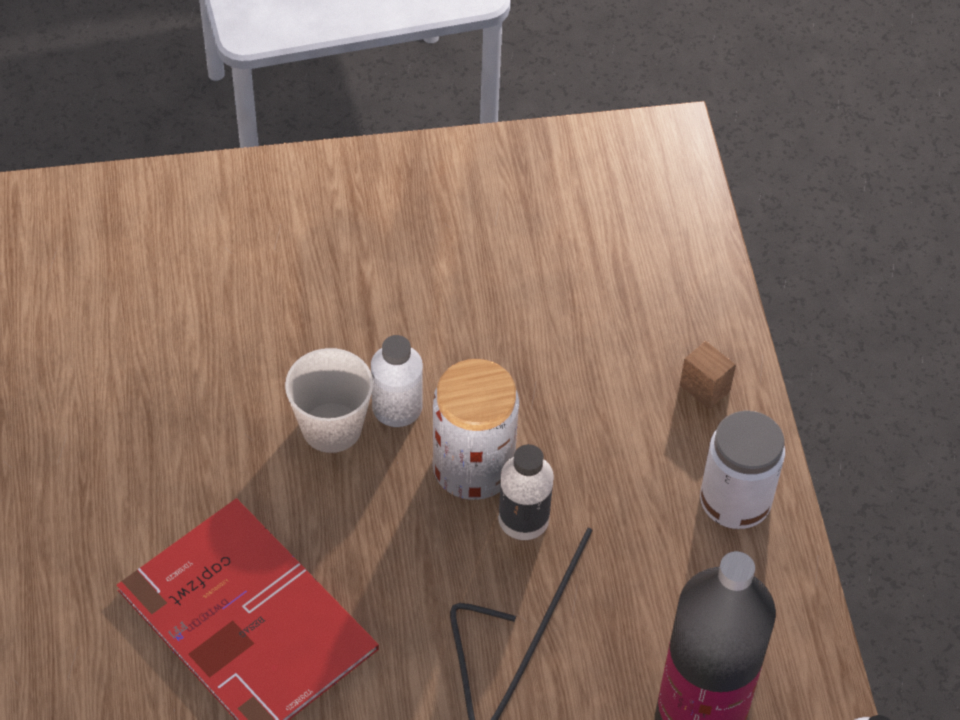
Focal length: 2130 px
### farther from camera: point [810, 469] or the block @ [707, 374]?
point [810, 469]

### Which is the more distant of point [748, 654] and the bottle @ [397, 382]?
the bottle @ [397, 382]

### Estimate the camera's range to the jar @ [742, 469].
roughly 2.13 meters

